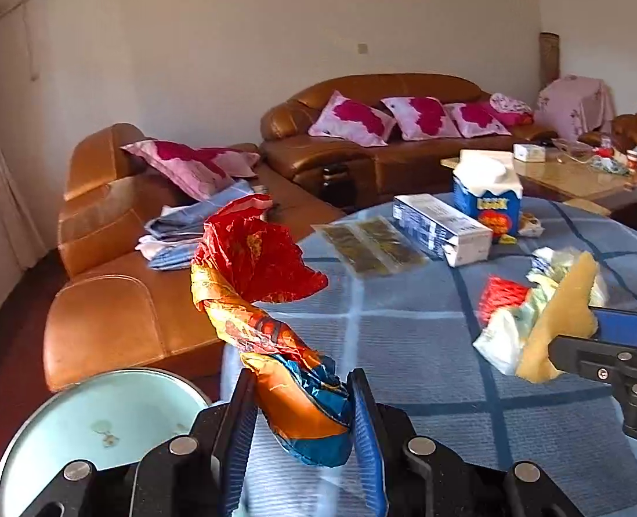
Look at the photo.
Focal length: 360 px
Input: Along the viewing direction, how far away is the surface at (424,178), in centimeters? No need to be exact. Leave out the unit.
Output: 201
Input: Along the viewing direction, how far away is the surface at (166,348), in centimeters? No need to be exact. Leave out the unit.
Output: 78
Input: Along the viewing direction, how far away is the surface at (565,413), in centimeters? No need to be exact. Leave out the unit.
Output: 19
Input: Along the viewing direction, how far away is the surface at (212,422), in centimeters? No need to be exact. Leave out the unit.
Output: 8
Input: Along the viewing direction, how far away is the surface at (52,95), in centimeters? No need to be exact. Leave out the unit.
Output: 184
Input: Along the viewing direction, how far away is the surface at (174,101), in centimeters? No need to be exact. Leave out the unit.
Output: 226
